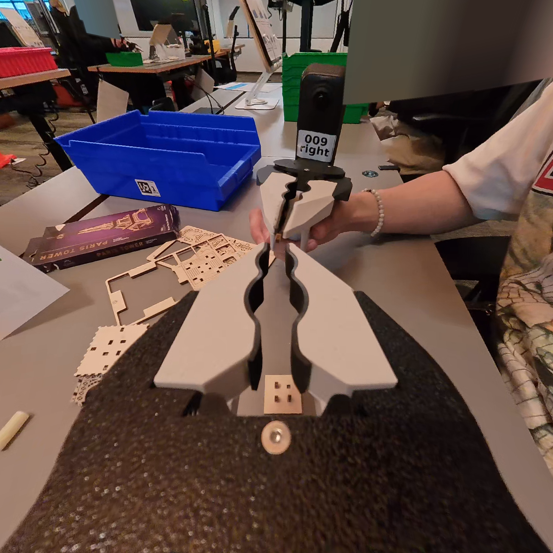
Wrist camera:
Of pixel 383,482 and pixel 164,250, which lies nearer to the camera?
Pixel 383,482
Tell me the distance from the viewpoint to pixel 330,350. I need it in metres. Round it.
About 0.07 metres
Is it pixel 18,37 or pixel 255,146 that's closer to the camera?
Pixel 255,146
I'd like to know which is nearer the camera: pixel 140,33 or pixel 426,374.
Pixel 426,374
